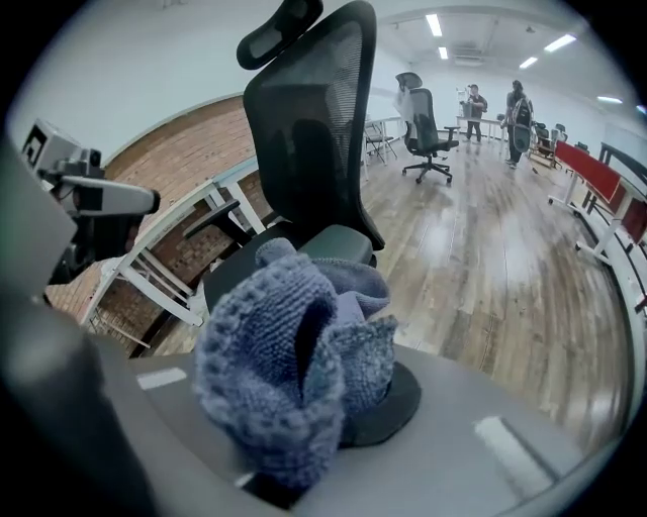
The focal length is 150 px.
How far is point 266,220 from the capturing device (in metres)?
1.74

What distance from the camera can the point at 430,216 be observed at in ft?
3.68

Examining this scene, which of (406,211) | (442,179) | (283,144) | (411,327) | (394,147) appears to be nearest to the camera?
(283,144)

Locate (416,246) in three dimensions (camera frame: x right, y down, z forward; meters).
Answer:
(0.612, -0.079, 0.958)

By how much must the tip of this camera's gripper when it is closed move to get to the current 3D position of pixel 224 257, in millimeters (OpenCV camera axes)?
(-1103, -57, 1393)

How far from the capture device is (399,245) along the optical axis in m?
1.00

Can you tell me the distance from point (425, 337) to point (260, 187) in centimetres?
193.7

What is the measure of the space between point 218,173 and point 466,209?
2.33 metres

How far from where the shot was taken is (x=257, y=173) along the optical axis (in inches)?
57.98

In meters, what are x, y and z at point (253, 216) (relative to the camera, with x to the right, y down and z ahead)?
(-0.452, -0.259, 0.877)

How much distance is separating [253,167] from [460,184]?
6.927 feet

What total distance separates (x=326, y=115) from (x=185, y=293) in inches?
72.75

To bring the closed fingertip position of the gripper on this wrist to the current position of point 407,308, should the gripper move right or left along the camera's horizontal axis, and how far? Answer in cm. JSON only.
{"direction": "right", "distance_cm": 42.2}

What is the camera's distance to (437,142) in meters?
1.16

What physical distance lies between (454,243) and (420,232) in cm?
25.9

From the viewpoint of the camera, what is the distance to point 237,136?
3.801ft

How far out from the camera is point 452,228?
96.9 centimetres

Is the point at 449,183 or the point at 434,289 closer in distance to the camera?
the point at 434,289

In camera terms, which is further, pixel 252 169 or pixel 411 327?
pixel 252 169

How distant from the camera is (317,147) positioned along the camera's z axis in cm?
30.3

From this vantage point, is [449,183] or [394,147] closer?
[449,183]

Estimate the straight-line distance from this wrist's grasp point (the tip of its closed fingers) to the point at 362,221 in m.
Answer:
0.27

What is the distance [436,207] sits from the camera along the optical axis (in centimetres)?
118.5

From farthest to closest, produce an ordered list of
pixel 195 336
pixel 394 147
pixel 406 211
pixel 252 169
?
pixel 394 147, pixel 406 211, pixel 195 336, pixel 252 169

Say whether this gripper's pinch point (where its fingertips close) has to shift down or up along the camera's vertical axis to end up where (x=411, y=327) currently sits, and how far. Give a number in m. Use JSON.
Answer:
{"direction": "down", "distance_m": 0.277}

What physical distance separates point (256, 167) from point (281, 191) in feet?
1.62

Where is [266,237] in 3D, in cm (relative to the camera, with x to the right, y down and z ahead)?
(-24.2, -8.3, 59.2)
